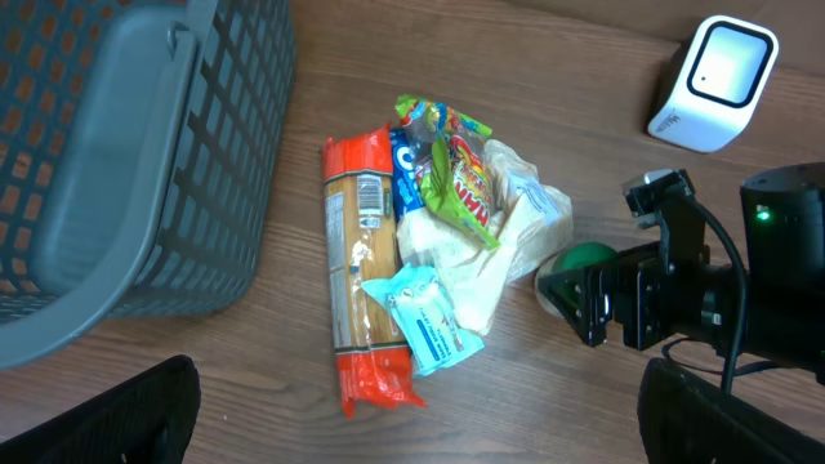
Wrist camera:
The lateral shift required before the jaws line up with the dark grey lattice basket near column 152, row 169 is 13.8 centimetres to the left.
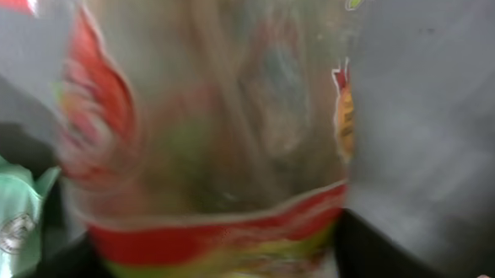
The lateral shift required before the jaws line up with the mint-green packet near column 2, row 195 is 8.8 centimetres to the left.
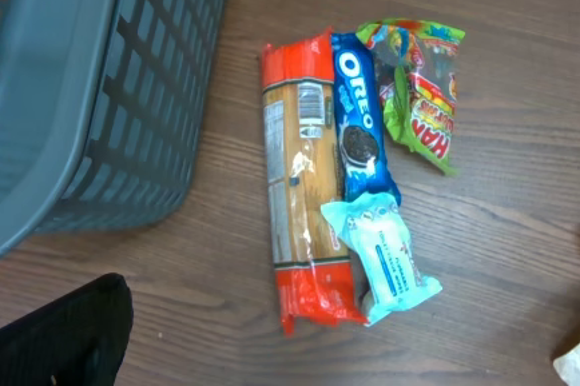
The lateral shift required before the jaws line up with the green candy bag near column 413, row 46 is 5.9 centimetres to the right.
